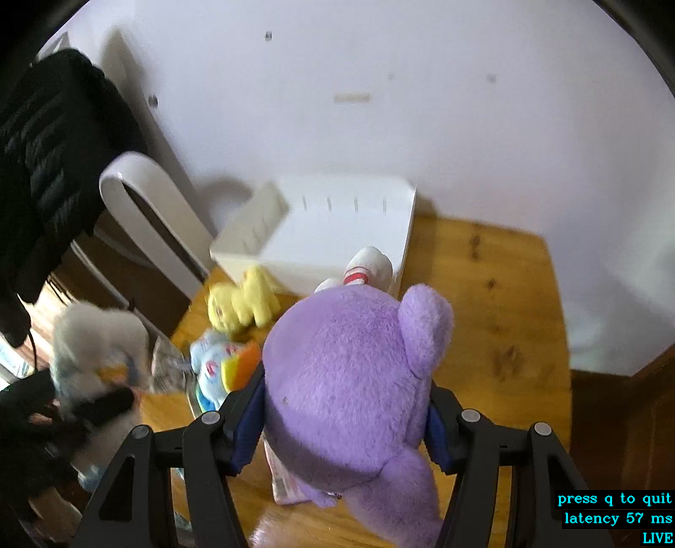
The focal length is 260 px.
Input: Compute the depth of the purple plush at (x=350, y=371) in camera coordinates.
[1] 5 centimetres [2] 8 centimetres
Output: [2]
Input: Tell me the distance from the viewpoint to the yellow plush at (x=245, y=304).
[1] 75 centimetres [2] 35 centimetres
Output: [2]
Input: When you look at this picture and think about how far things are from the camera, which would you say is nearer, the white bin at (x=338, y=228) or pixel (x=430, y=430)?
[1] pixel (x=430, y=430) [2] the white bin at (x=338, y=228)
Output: [1]
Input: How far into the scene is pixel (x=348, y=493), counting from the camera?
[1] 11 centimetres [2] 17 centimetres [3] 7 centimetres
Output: [3]
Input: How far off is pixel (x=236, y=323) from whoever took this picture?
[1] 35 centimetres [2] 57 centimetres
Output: [1]
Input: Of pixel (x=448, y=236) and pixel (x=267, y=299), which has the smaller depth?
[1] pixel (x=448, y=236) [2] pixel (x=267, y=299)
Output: [2]
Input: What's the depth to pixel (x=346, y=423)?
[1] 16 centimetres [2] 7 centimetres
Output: [2]
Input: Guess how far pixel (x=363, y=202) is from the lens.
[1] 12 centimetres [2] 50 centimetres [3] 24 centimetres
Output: [2]
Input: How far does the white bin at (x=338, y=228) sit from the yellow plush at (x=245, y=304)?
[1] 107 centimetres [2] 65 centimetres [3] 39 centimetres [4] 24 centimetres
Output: [4]
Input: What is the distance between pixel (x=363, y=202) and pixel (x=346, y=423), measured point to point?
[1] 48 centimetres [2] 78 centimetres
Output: [1]
